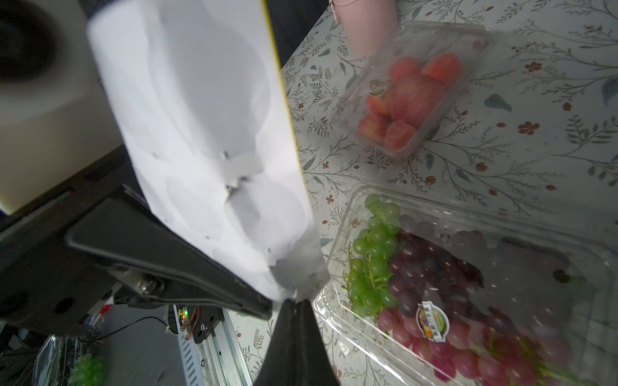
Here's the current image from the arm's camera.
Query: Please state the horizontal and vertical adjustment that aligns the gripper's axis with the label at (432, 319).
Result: You'd move 0.098 meters to the right and 0.064 meters down.
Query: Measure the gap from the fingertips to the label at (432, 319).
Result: Estimated at 0.124 meters.
